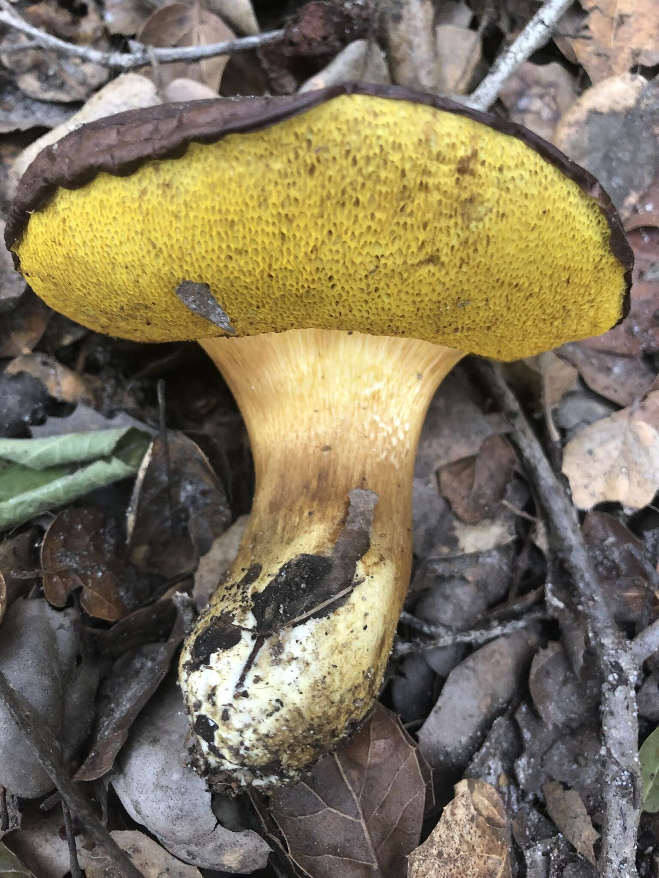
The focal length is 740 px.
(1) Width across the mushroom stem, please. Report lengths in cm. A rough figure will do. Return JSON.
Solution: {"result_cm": 3}
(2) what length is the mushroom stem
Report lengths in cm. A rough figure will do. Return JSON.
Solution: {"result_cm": 9}
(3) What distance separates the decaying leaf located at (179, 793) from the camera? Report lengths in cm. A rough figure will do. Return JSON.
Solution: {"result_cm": 14}
